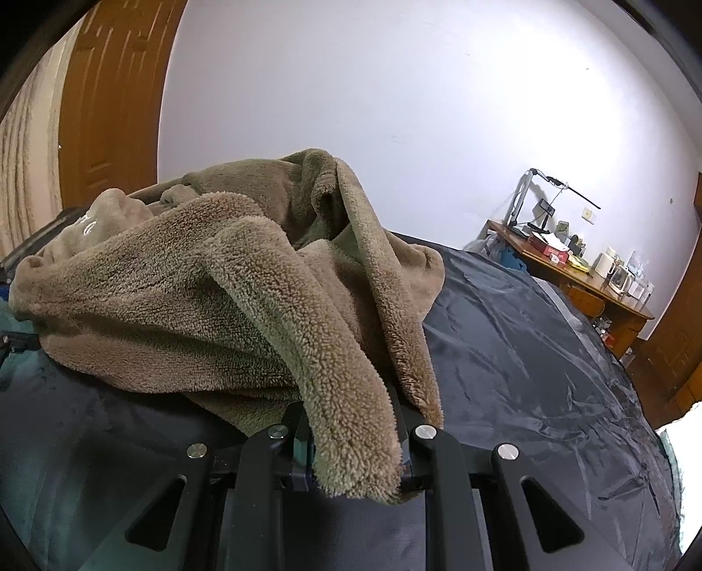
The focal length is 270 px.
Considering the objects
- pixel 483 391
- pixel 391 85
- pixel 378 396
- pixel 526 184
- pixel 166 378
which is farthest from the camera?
pixel 526 184

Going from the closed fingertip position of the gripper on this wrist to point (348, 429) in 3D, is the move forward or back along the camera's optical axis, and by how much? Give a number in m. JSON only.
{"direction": "back", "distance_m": 0.058}

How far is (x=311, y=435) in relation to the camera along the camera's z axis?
3.07 inches

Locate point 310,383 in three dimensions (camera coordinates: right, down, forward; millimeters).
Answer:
(-13, 23, 78)

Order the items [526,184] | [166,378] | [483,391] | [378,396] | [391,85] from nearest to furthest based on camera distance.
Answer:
[378,396]
[166,378]
[483,391]
[391,85]
[526,184]

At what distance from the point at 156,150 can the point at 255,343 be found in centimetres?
195.4

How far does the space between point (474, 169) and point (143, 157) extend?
1980 millimetres

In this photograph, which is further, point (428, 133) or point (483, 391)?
point (428, 133)

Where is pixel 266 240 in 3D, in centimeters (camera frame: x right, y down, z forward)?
(-3.2, -2.3, 9.2)

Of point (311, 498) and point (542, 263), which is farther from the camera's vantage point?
point (542, 263)

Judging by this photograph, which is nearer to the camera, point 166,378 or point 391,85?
point 166,378

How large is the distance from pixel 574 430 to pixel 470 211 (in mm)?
1482

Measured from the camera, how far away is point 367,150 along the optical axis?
1.253 m

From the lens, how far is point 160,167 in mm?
1274

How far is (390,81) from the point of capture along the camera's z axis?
39.84 inches

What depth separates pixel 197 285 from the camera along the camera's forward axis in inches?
3.96

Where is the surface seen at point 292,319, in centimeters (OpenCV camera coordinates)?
(-1.9, 0.4, 8.3)

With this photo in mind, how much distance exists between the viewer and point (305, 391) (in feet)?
0.260

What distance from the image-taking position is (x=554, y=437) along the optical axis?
6.44 inches

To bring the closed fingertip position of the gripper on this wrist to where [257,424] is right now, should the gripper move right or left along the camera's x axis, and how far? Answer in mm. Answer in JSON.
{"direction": "left", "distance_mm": 51}

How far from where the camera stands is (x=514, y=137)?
3.660 feet

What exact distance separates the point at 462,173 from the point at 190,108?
1.637 meters

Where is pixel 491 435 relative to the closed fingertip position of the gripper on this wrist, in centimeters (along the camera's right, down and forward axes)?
(9.7, 5.7, 3.4)

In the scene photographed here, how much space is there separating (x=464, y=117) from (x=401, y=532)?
158.2 centimetres

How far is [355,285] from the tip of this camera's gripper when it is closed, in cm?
5.0

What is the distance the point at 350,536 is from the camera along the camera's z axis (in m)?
0.100

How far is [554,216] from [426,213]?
90.0 cm
